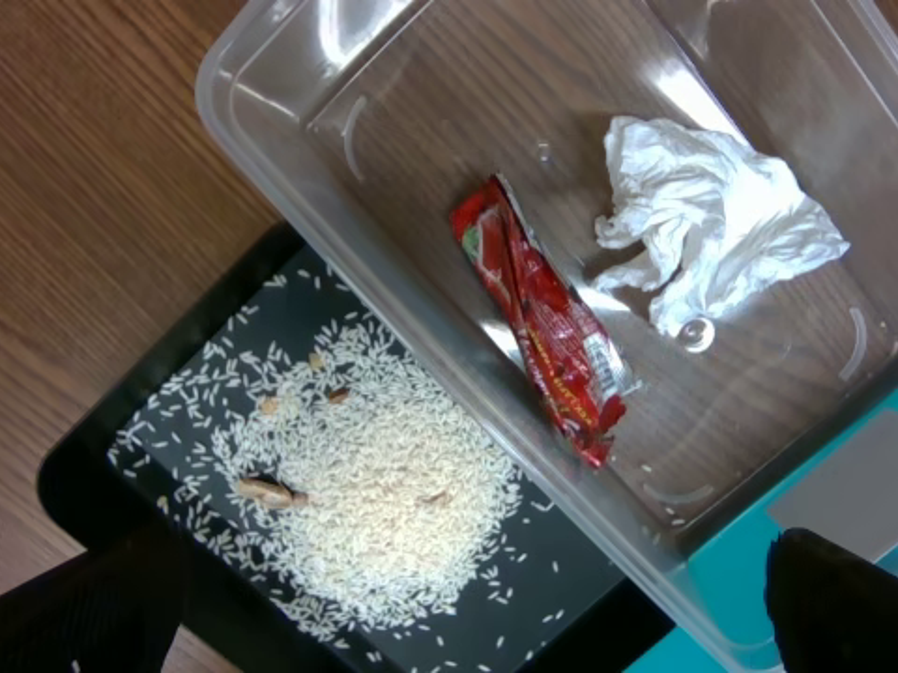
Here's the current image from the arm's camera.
Sweeping upward from the bottom border of the picture, would the white tissue be reached after the crinkled red snack wrapper?
Yes.
Suppose I mirror this picture across its horizontal axis. Would the white tissue then appear on the right or left?
Right.
An arrow in the image starts at the white tissue and ends at the crinkled red snack wrapper. Ignoring vertical movement, which way does it point, right or left?
Left.
